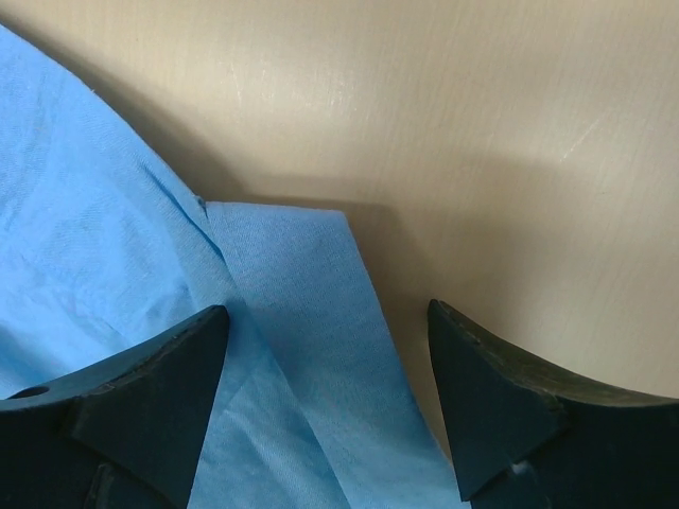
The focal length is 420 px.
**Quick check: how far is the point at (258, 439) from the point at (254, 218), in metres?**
around 0.08 metres

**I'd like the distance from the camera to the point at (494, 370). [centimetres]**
around 9 centimetres

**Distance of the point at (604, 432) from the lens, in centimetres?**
around 5 centimetres

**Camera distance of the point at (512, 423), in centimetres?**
around 8 centimetres

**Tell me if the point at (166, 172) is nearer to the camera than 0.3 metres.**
yes

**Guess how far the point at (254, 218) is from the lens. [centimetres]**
around 13 centimetres

